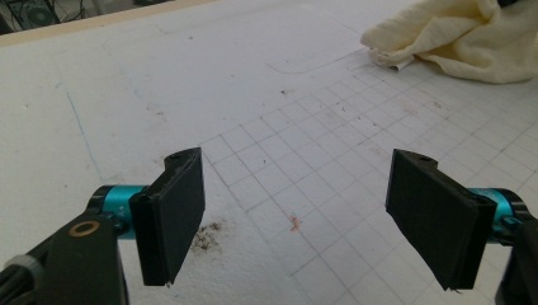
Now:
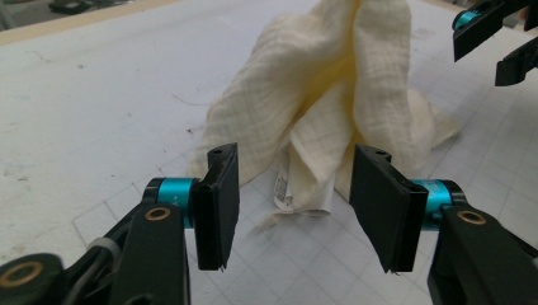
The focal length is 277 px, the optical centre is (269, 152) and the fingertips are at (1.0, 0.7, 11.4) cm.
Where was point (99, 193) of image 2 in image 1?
[216, 129]
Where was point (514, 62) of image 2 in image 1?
out of view
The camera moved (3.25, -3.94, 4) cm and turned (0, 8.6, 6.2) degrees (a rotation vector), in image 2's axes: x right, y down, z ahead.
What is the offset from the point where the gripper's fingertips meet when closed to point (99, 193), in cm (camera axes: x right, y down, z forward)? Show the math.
Same point in image 1: (216, 129)
Lens distortion: small
With the camera's turn undone = (216, 129) rotated by (0, -8.6, -6.2) degrees = (169, 136)
Parallax in x = 169 - 99 = 70 px
Pixels from centre = 169 - 269 = -100 px
Depth = (focal length * move right - pixels from centre * move ahead) / parallax = (277 * 3.25 - (-100) * 4) / 70 = (900.25 - (-400)) / 70 = 1300.25 / 70 = 18.6 cm
Right of the camera = (x - centre x) * depth / focal length = (99 - 269) * 18.6 / 277 = -11.4 cm
Down from the camera = (y - centre y) * depth / focal length = (193 - 152) * 18.6 / 277 = 2.8 cm
From the fingertips = (right, down, depth) - fingertips = (-11.4, 2.8, 18.6) - (1.0, 0.7, 11.4) = (-12.4, 2.1, 7.2) cm
Between the fingers? no
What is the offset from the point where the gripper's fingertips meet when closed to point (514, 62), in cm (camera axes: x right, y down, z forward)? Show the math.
Same point in image 1: out of view, so can't triangulate
Depth: about 17.2 cm
Right of the camera: about 15.4 cm
Down from the camera: about -5.6 cm
From the fingertips = (right, down, depth) - fingertips = (15.4, -5.6, 17.2) - (1.0, 0.7, 11.4) = (14.4, -6.3, 5.8) cm
Between the fingers? no
